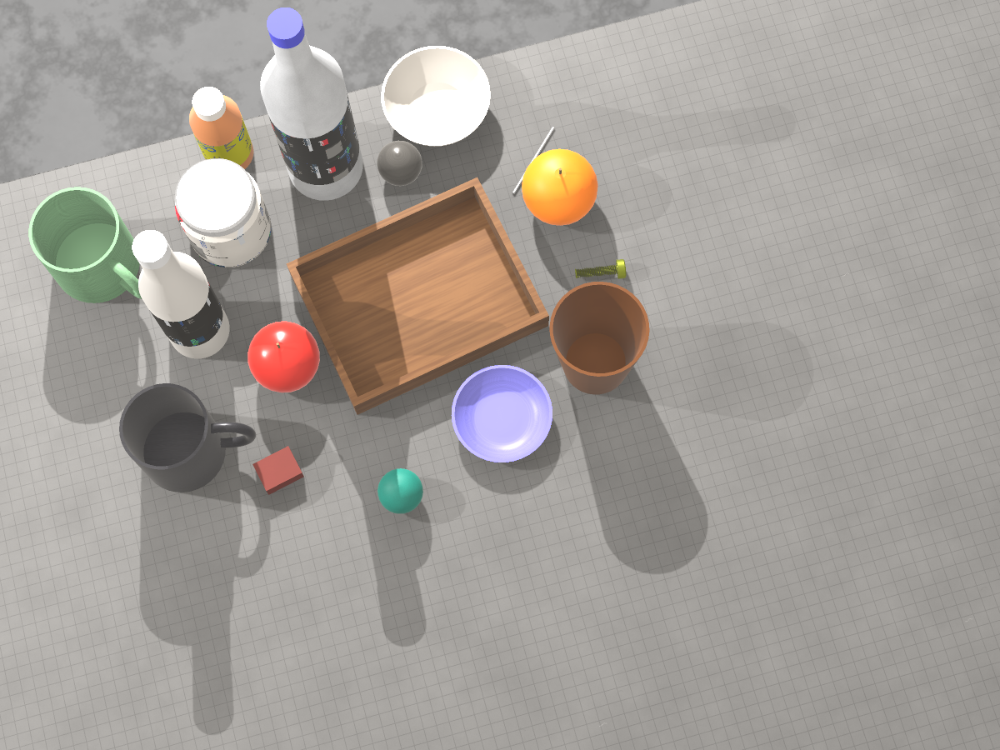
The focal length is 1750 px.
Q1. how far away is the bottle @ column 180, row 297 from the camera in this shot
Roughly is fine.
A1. About 1.6 m.

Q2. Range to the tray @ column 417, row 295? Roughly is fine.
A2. Looks like 1.7 m.

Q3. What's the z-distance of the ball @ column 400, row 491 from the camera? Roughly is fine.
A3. About 1.6 m from the camera.

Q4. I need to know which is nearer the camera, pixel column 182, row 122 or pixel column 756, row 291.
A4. Pixel column 756, row 291 sits closer.

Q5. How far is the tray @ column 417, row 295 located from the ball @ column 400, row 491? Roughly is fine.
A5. Best guess: 0.2 m.

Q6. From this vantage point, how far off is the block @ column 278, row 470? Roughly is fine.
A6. Looks like 1.7 m.

